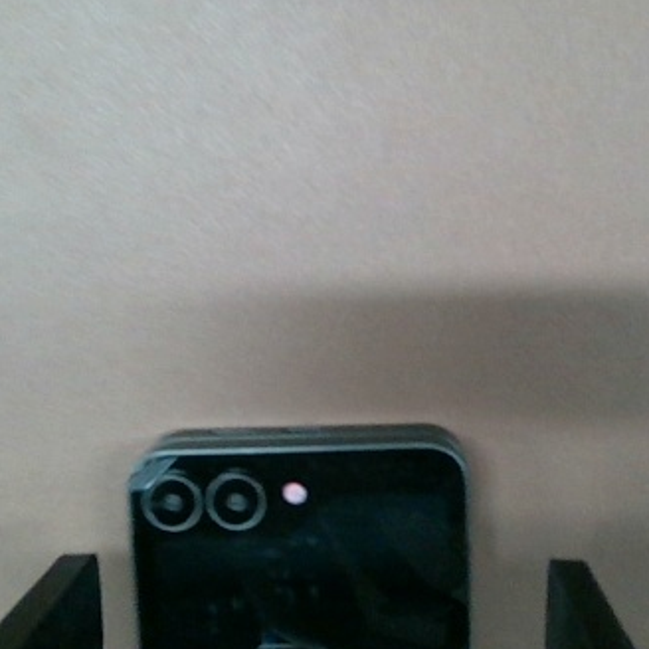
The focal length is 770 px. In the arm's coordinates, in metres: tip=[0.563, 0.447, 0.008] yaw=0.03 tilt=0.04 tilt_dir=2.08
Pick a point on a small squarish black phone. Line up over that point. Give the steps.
Small squarish black phone: at (301, 604)
Where the gripper would land: (330, 578)
Offset right in the image ≈ -0.006 m
Offset up in the image ≈ -0.005 m
Image right, in the arm's axes = (cos(yaw), sin(yaw)) = (cos(0.03), sin(0.03)) = (1.000, 0.030)
Image up, in the arm's axes = (-sin(yaw), cos(yaw)) = (-0.030, 1.000)
Move = offset right × image right + offset up × image up = -0.006 × (1.000, 0.030) + (-0.005) × (-0.030, 1.000) = (-0.006, -0.005) m
Target = tip + move = (0.563, 0.447) + (-0.006, -0.005) = (0.557, 0.442) m
Length of the move = √((-0.006)² + (-0.005)²) = 0.008 m
Already lined up (within 0.02 m)? 0.008 < 0.02, so yes
